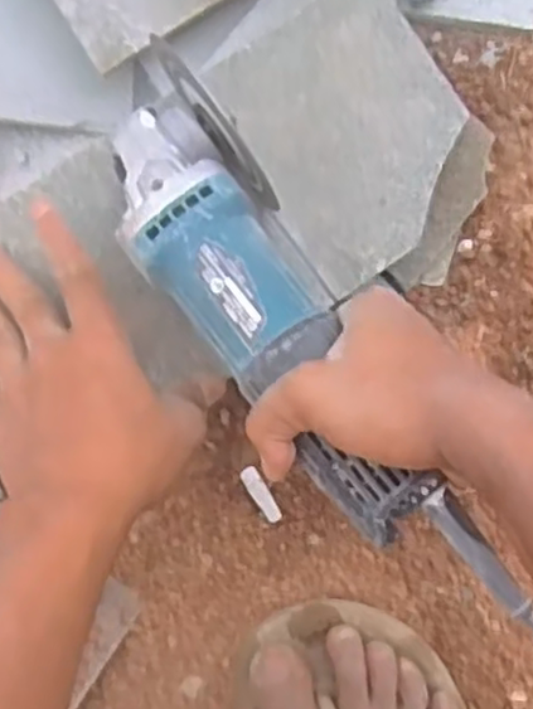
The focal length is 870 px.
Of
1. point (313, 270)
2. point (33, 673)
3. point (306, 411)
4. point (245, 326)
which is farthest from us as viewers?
point (313, 270)

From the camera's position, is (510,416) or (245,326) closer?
(510,416)

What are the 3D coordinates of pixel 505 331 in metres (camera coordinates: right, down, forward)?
(0.151, -0.014, 0.541)

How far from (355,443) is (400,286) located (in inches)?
8.17

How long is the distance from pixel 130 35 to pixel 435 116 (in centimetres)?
18.4

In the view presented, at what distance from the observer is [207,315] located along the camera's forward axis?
420 mm

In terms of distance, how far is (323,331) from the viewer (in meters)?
0.406

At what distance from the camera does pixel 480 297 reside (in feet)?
1.796

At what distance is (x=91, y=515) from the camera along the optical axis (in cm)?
37.3

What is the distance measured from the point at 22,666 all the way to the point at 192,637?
221 mm

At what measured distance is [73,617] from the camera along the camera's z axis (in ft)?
1.131

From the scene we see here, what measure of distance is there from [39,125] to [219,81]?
0.453 feet

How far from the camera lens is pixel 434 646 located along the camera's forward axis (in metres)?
0.504

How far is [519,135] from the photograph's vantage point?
1.831ft

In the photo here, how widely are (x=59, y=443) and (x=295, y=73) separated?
25.3 cm

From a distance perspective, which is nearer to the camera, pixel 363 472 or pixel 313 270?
pixel 363 472

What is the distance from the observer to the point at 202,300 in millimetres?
419

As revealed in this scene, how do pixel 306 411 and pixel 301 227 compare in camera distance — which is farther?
pixel 301 227

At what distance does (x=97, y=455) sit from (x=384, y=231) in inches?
8.51

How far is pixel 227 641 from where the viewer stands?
525 millimetres

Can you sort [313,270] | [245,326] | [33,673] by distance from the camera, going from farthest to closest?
[313,270]
[245,326]
[33,673]

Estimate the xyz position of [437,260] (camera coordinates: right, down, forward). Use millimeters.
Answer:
(109, -60, 548)

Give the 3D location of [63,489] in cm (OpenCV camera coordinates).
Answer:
(-8.8, 5.9, 37.9)
